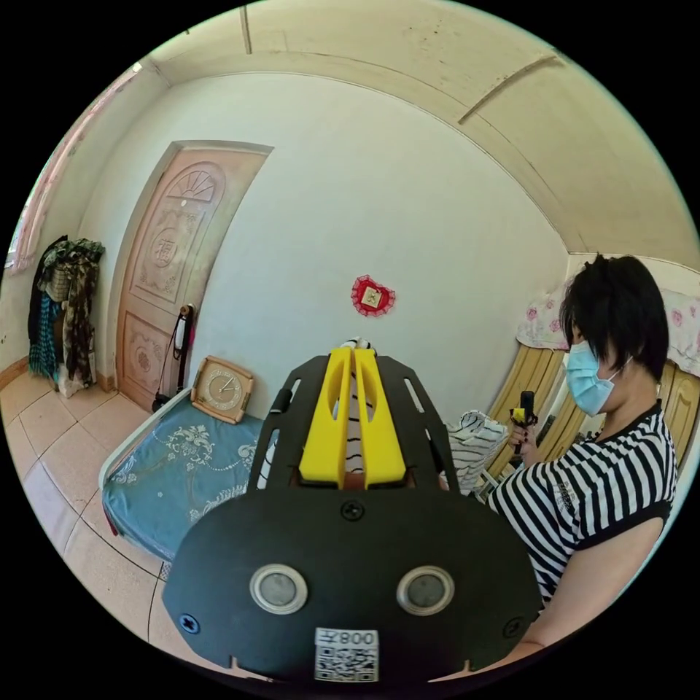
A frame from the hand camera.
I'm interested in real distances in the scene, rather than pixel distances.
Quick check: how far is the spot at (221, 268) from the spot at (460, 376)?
2.22 meters
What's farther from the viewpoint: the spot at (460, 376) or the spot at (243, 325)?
the spot at (460, 376)
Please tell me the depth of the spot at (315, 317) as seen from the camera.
1.47 meters
